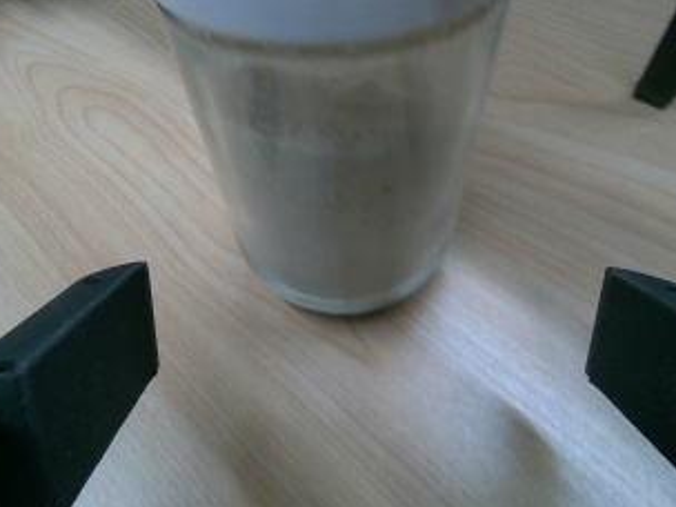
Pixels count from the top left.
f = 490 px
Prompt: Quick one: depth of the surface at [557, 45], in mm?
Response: 233 millimeters

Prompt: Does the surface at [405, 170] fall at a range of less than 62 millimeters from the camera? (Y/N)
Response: N

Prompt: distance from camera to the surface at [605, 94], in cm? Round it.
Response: 21 centimeters

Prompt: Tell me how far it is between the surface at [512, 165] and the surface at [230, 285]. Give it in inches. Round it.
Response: 5 inches

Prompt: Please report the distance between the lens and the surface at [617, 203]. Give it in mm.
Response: 174 millimeters

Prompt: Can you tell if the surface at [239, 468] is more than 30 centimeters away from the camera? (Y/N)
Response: N

